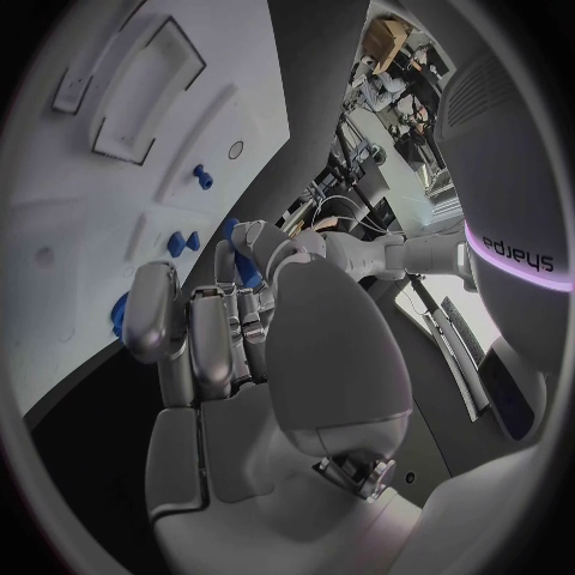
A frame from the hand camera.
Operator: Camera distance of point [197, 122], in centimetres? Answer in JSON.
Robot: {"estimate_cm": 9.7}
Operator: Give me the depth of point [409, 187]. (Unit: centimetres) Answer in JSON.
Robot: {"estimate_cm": 222.9}
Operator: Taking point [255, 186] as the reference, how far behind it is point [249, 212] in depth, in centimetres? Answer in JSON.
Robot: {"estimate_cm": 7.6}
